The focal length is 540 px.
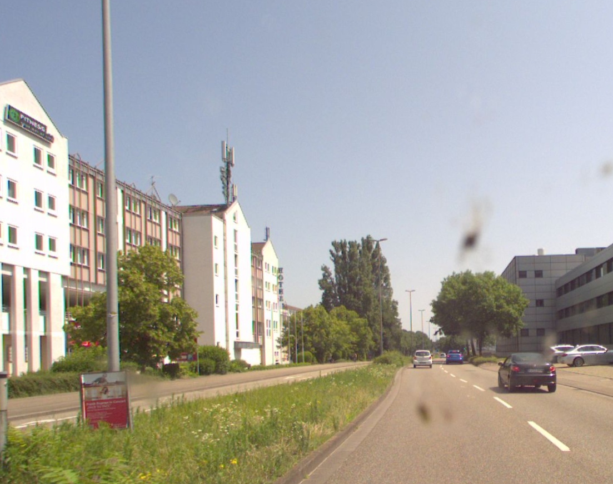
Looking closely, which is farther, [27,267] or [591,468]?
[27,267]

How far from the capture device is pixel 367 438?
9018 millimetres

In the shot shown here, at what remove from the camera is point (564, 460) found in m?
6.30

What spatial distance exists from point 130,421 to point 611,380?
19426 mm

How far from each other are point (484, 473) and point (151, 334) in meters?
32.9

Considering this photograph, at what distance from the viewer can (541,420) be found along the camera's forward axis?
10.2 m

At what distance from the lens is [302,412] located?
9.16 metres

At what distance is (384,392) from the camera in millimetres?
17444

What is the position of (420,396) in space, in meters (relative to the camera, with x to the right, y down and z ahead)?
(3.82, 5.05, 17.24)

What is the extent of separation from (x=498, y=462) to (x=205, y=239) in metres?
56.7

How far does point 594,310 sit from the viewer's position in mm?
54602

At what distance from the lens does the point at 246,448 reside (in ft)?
21.5

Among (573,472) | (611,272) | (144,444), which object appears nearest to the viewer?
(573,472)

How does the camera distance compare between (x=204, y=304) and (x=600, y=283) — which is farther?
(x=204, y=304)

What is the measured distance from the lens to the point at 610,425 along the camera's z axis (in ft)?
29.7

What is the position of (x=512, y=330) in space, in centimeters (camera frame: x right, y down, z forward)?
(2612, 1064, 6415)

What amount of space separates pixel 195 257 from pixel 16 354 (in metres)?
24.4

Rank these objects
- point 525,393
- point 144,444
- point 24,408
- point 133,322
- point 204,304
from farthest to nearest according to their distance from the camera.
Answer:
1. point 204,304
2. point 133,322
3. point 24,408
4. point 525,393
5. point 144,444

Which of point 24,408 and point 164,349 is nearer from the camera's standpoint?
point 24,408

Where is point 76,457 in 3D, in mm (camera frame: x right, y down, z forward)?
(-2326, 2245, 6049)

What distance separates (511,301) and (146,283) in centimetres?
4253

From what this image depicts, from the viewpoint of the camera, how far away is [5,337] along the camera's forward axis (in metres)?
39.4

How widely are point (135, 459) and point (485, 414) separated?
26.4 feet
